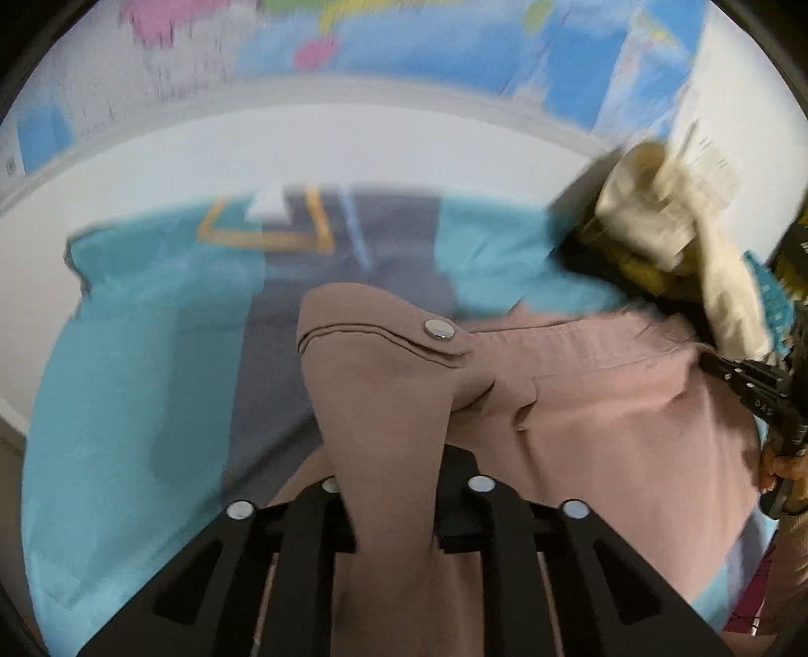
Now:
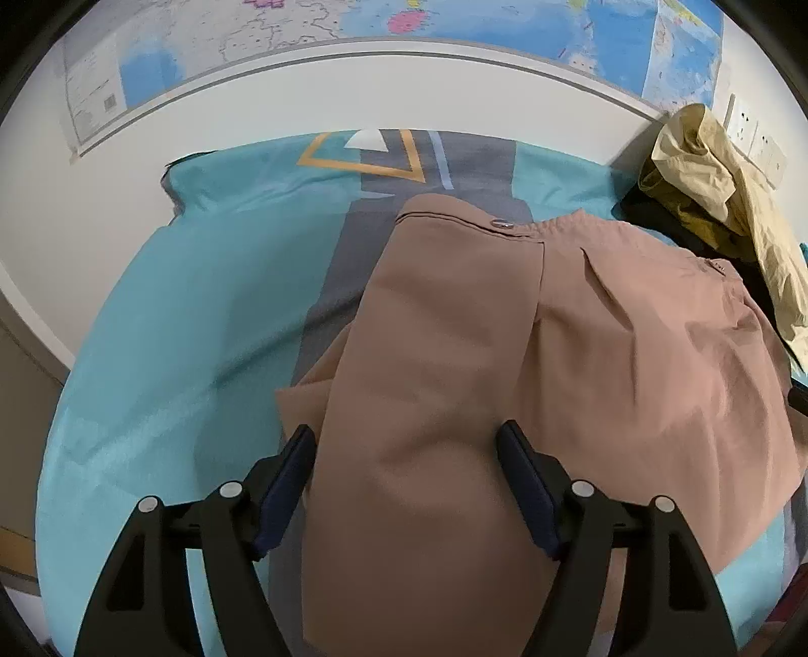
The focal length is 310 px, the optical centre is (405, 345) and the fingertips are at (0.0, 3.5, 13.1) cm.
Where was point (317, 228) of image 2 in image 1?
[221, 326]
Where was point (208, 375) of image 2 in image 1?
[157, 530]
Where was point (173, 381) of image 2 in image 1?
[123, 534]
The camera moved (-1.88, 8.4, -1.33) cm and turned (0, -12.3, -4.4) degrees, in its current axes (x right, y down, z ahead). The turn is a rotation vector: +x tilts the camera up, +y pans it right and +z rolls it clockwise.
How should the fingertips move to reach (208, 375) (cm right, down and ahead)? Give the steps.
Match in image 1: (157, 530)
Lens distortion: too large to triangulate
Depth ~ 15.2 cm
Right of the camera ~ -11.3 cm
Down from the camera ~ 1.7 cm
From the fingertips = (right, down, depth) - fingertips = (-11.3, 1.7, 15.2) - (0.0, 3.5, 13.1) = (-11.3, -1.8, 2.1) cm
Between the fingers? no
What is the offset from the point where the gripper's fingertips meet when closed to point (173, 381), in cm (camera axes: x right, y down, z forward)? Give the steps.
Match in image 1: (123, 534)
Lens distortion: too large to triangulate
Depth ~ 14.7 cm
Right of the camera ~ -13.9 cm
Down from the camera ~ 2.1 cm
From the fingertips = (right, down, depth) - fingertips = (-13.9, 2.1, 14.7) - (0.0, 3.5, 13.1) = (-13.9, -1.4, 1.6) cm
Between the fingers? no
